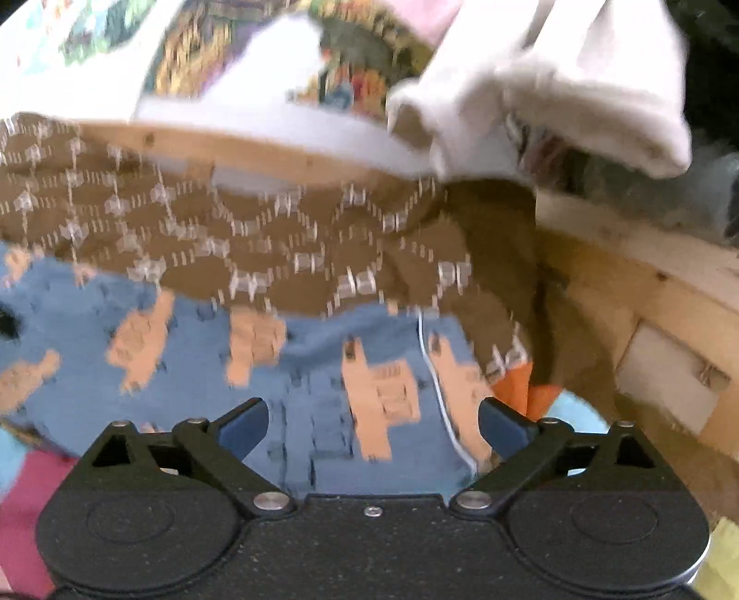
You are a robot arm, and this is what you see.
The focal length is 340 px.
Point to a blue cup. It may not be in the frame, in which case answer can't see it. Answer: can't see it
Depth of point column 415, row 222 from the viewer? Answer: It's 41.4 cm away.
Give a pixel on the white fleecy garment, and its distance along the optical axis in cm. It may not be in the frame, in which case answer can't see it. Answer: column 578, row 82, 16.3 cm
Measure the brown patterned bedspread at column 258, row 240 to point column 635, row 349, straight line. It may not be in the frame, in which case answer can't see it. Answer: Around 45.1 cm.
Which of these two is further from the camera: point column 551, row 200, point column 568, row 309? Answer: Point column 551, row 200, by depth.
